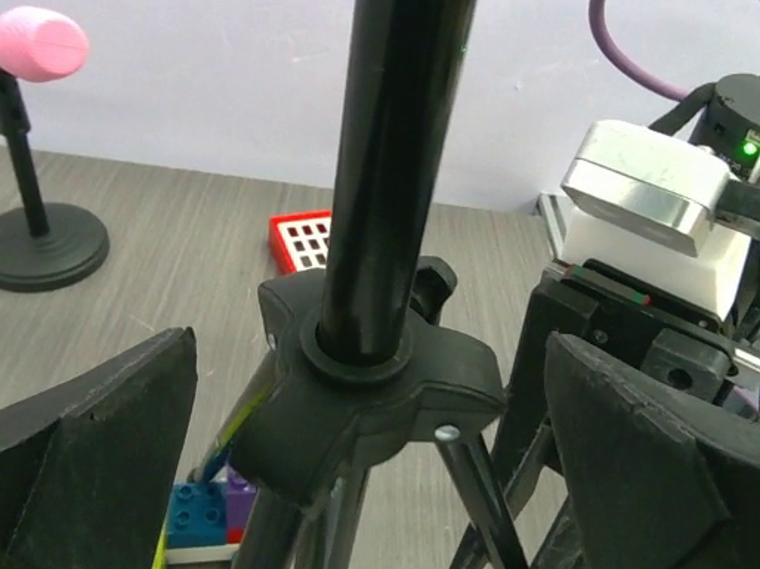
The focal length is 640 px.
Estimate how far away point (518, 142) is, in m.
0.708
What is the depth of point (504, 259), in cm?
67.1
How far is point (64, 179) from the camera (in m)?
0.666
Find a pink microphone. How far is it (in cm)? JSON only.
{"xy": [12, 40], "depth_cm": 38.2}
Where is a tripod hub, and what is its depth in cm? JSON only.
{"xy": [374, 380], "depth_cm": 13.9}
